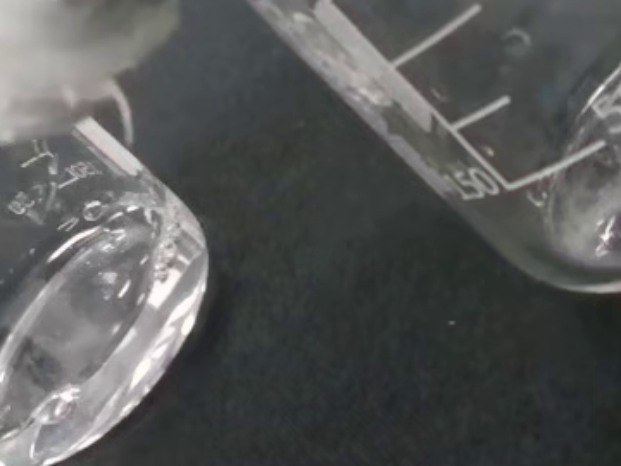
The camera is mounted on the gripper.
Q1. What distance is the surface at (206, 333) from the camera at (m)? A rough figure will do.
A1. 0.19 m.

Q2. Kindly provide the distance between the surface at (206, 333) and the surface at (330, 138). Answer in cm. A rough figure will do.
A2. 5 cm.

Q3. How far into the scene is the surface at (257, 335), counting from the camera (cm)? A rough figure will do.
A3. 18 cm.

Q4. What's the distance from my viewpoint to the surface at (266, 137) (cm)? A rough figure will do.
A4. 22 cm.

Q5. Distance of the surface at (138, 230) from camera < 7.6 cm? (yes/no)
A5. No.

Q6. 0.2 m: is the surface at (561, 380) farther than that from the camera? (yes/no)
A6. No.

